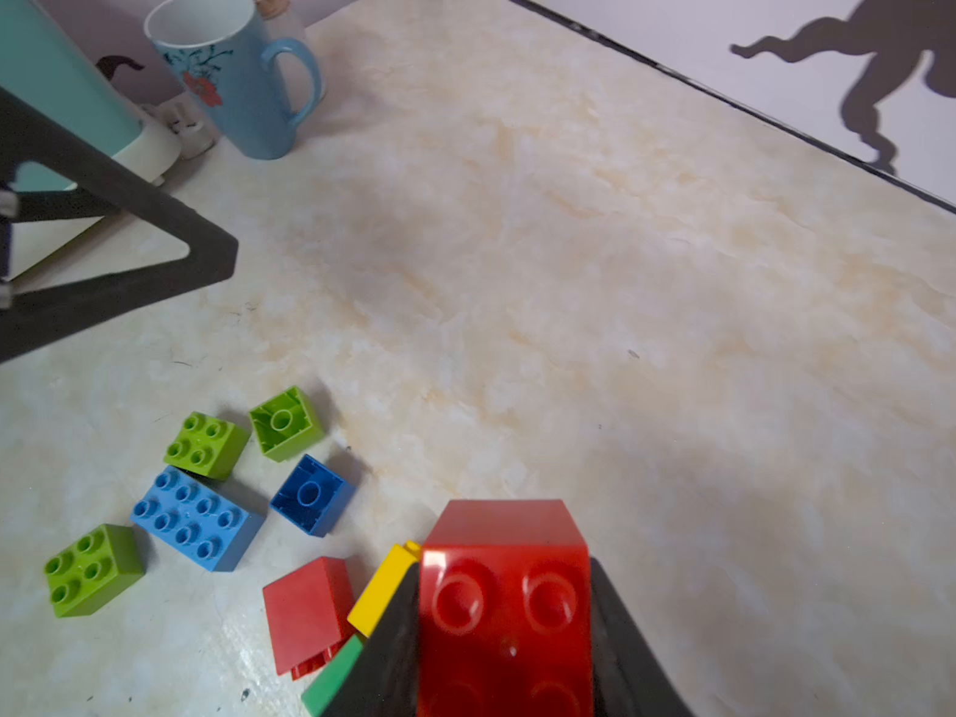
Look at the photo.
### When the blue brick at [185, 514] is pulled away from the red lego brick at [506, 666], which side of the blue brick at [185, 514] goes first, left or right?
left

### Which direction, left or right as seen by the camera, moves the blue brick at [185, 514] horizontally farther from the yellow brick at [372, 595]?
left

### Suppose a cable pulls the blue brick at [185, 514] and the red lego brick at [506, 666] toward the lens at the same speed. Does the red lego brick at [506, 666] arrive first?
yes

